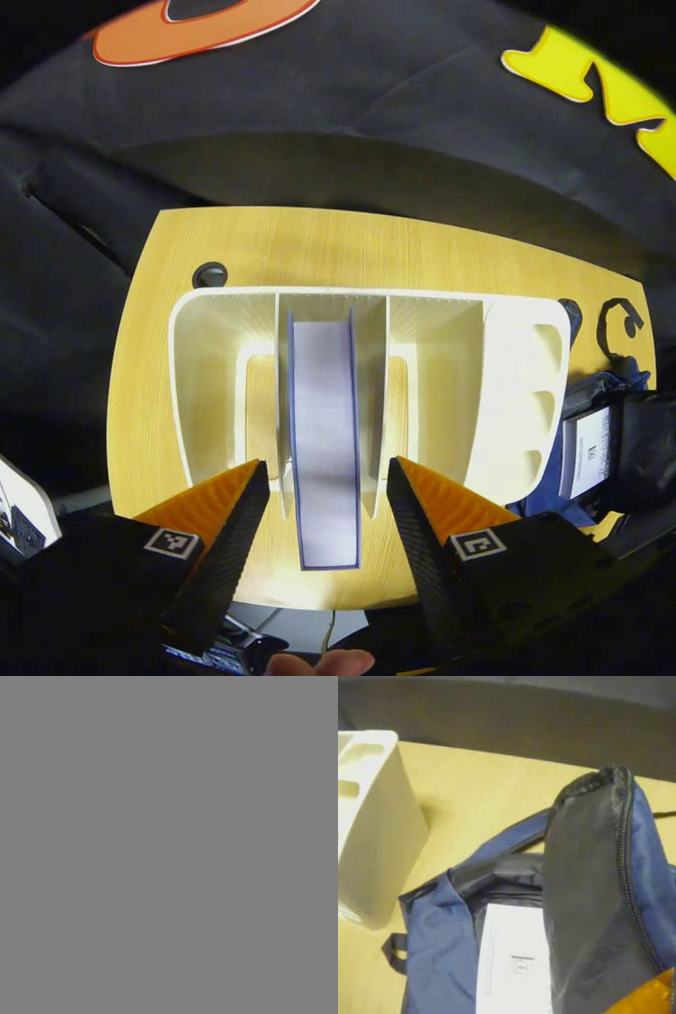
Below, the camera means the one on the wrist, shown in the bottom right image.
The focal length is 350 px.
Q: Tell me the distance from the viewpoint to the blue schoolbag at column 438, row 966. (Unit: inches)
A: 16.0 in
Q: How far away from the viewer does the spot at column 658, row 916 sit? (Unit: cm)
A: 14.3 cm
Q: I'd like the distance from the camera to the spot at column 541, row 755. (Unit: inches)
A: 27.5 in
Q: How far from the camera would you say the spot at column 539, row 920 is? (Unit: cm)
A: 43.0 cm
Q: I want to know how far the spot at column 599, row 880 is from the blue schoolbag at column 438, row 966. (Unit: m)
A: 0.310 m
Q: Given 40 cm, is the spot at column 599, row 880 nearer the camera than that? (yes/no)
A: yes
